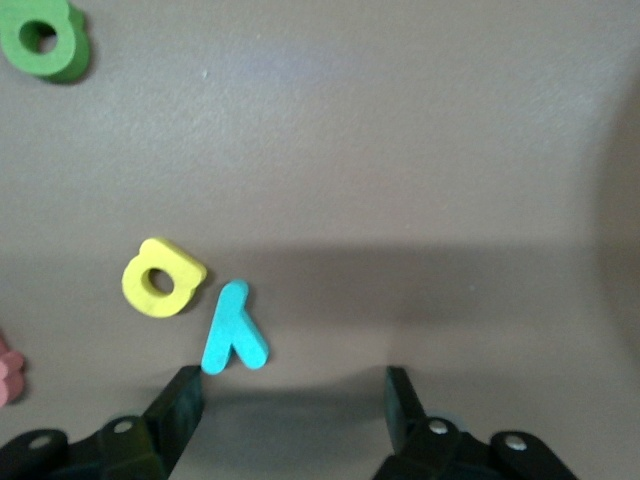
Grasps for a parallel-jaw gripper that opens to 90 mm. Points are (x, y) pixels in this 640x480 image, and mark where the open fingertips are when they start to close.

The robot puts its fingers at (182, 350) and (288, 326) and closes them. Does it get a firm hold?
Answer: Yes

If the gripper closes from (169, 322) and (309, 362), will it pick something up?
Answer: No

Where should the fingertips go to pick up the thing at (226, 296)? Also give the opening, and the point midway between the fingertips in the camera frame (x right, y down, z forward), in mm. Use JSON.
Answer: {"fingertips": [[159, 384], [312, 281]], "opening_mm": 70, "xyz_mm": [-33, 35, 145]}

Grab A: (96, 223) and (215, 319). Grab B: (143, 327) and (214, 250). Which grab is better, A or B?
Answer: B

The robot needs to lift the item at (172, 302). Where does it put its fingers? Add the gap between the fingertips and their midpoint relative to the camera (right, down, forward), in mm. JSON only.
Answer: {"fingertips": [[138, 352], [175, 192]], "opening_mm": 62, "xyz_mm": [-61, 12, 141]}

